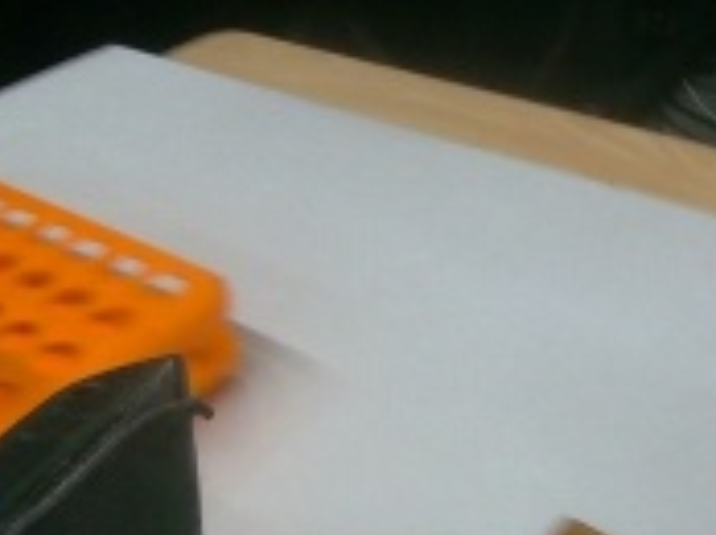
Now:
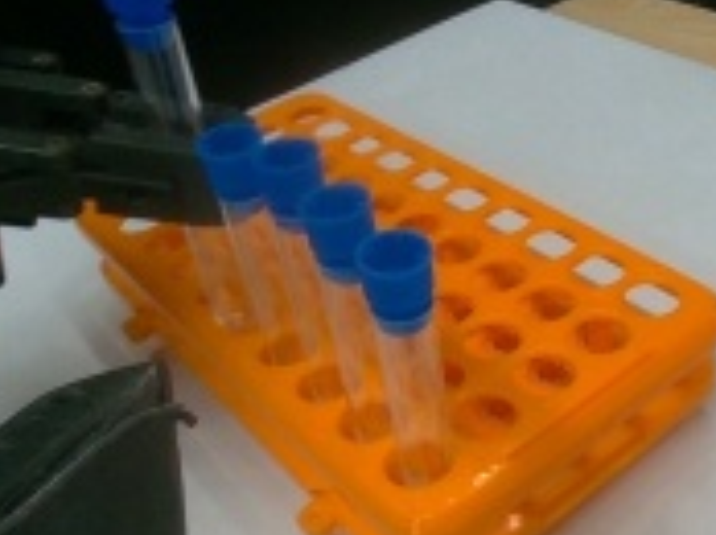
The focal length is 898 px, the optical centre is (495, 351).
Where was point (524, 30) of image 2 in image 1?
[131, 75]
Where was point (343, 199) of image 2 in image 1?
out of view
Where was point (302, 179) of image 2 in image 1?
out of view
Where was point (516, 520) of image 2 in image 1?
hidden
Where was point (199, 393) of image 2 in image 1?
out of view
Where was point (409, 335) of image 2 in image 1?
out of view
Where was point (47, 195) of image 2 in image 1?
out of view
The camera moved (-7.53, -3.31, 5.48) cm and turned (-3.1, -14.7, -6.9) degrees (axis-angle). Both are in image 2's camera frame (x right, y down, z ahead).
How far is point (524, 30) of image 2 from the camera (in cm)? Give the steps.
Same point in image 1: (131, 75)
Lens distortion: small
Without the rotation = (131, 75) rotated by (3.1, 14.7, 6.9) degrees = (410, 13)
Parallax in x = 410 - 524 = -114 px
Pixels from centre = 410 - 495 = -85 px
Depth = (focal length * move right - pixels from centre * move ahead) / parallax = (898 * (-7.53) - (-85) * 5.48) / (-114) = (-6761.94 - (-465.8)) / (-114) = -6296.14 / (-114) = 55.2 cm
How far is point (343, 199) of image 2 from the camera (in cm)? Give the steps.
Same point in image 1: out of view, so can't triangulate
Depth: about 20.1 cm
